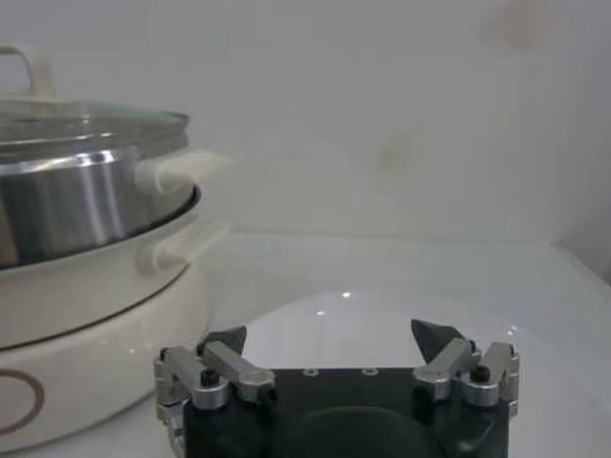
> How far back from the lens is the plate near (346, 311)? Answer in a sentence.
Seen from the camera, the plate near (346, 311) lies at a depth of 17.6 in.
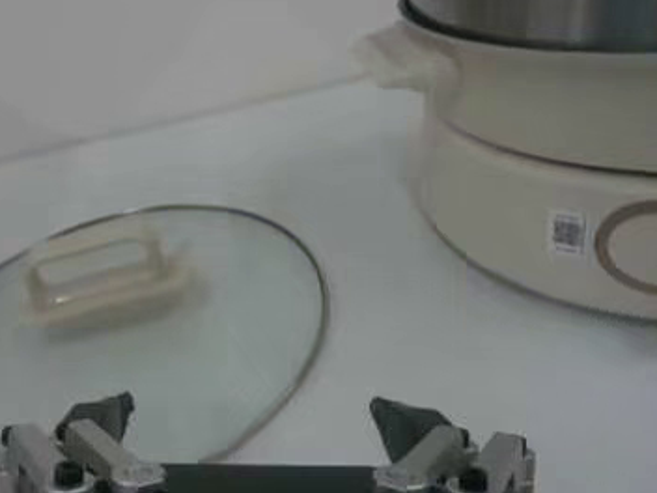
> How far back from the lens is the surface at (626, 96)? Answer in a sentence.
Seen from the camera, the surface at (626, 96) lies at a depth of 11.2 in.
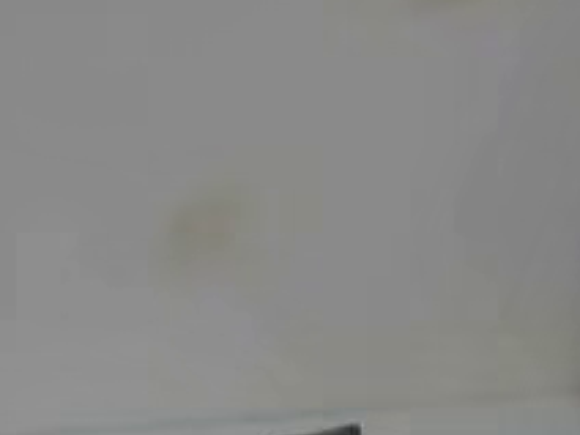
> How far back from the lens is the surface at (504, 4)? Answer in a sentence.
Seen from the camera, the surface at (504, 4) lies at a depth of 24.3 in.
